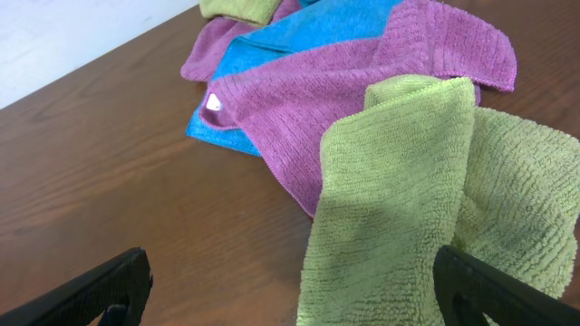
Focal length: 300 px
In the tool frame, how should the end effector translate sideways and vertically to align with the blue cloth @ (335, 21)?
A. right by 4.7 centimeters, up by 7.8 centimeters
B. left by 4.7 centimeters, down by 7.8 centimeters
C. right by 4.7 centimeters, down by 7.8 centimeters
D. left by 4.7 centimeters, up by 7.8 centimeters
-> A
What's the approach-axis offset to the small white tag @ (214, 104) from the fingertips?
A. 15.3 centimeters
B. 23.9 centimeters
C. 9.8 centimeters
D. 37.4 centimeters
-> B
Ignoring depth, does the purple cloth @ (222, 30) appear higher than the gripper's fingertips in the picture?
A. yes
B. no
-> A
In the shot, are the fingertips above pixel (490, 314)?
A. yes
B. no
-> A
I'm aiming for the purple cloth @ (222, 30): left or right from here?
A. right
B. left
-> B
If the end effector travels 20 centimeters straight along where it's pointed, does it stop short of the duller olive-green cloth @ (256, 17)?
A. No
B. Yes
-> B
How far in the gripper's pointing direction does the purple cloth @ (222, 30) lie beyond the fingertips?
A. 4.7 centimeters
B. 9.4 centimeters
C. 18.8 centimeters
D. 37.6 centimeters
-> D
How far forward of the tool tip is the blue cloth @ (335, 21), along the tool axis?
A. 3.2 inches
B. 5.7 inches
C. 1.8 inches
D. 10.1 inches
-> D
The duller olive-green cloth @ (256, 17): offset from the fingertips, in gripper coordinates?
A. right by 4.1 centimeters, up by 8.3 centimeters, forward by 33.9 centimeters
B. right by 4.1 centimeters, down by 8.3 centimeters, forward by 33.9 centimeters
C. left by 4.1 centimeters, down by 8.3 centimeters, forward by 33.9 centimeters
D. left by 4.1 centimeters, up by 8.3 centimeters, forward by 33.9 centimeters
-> D
